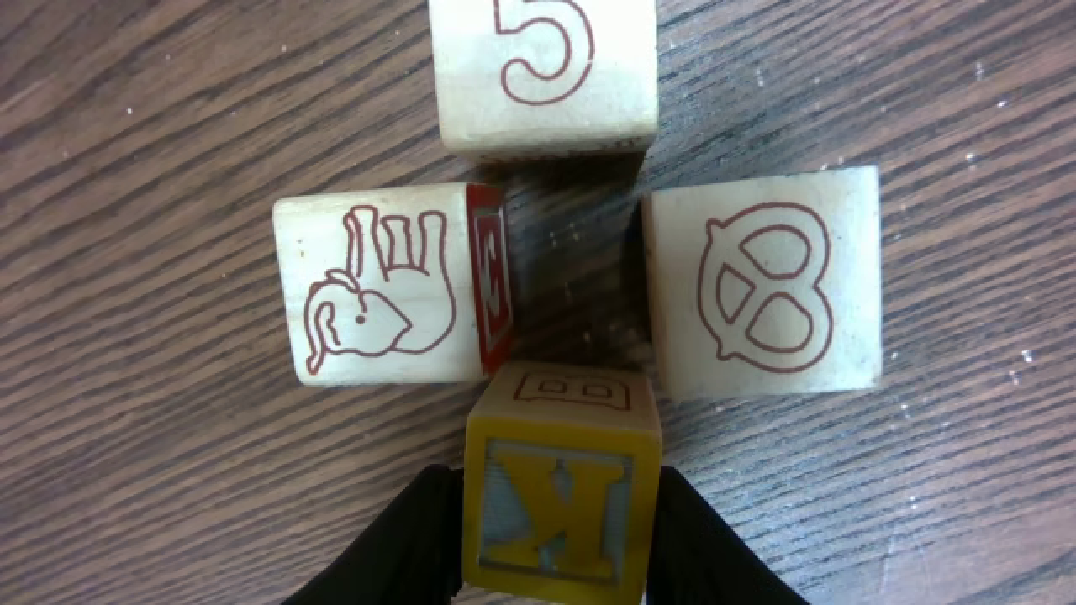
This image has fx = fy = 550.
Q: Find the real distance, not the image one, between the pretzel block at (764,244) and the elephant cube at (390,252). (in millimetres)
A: Estimated: 52 mm.
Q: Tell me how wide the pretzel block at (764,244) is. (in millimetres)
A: Somewhere near 30 mm.
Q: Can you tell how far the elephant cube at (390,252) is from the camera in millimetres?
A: Looks like 79 mm.
